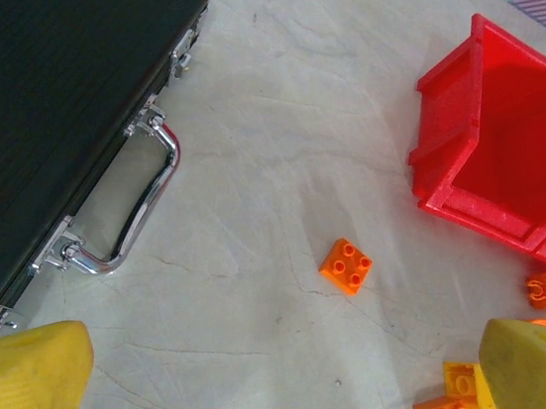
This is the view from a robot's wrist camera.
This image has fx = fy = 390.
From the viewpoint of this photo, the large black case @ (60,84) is 0.205m away.
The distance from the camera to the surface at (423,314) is 0.314m.
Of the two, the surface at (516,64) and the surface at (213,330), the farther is the surface at (516,64).
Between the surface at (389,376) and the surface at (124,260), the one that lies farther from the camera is the surface at (389,376).
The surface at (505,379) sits 0.084m from the camera.
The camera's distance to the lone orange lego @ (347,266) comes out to 0.291m.
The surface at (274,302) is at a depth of 0.274m.
